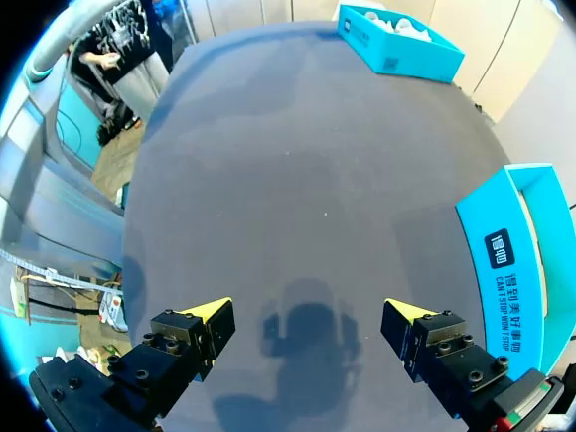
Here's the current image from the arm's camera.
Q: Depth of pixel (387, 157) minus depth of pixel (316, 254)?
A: roughly 0.048 m
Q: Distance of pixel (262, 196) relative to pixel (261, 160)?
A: roughly 0.070 m
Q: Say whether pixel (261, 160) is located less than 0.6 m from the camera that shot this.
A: yes
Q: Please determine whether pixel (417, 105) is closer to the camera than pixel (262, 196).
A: no
